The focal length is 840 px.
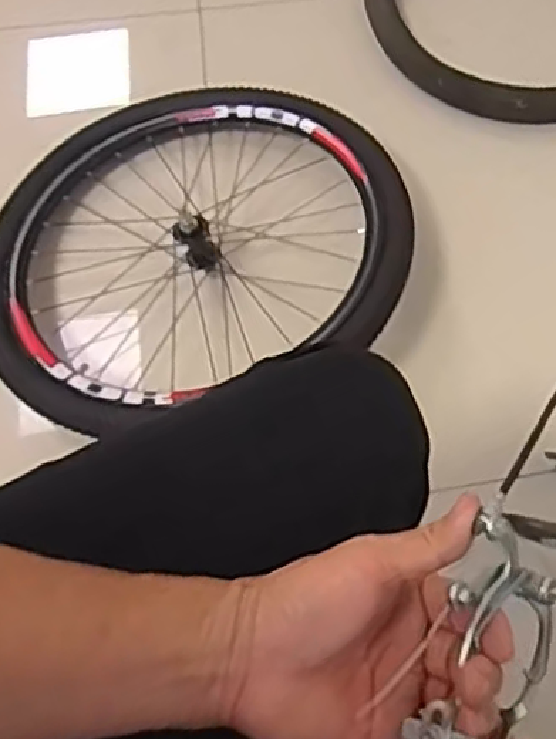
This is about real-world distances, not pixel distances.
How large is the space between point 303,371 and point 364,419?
0.168 feet

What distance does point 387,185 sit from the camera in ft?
3.48

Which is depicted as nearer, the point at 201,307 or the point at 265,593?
the point at 265,593

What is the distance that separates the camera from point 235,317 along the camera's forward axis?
1133 mm

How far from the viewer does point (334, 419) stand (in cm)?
51.4

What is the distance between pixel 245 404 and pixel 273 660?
170 millimetres

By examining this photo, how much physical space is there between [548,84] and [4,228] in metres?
0.75

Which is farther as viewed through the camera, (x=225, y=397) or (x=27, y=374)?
(x=27, y=374)

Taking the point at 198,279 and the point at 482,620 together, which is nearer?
the point at 482,620

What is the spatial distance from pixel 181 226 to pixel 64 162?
0.751ft

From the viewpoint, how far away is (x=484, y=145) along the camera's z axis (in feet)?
3.66

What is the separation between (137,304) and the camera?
1075 mm

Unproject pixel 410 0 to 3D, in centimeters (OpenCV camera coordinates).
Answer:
(20.0, -56.0, 121.5)

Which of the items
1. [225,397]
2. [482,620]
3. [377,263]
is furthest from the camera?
[377,263]

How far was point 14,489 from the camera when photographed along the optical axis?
1.573 feet

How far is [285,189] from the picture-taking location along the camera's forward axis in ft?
3.60

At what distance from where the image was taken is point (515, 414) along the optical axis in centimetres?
98.6

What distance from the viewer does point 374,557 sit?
39.8 cm

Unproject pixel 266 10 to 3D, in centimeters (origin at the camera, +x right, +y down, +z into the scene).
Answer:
(-1.5, -57.1, 131.4)

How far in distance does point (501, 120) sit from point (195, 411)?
0.80 metres

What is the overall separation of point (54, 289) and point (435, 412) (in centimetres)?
49.3

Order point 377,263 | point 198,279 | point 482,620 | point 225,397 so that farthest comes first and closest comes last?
1. point 198,279
2. point 377,263
3. point 225,397
4. point 482,620

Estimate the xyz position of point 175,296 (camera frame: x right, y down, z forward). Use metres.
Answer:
(-0.120, -0.093, 1.071)
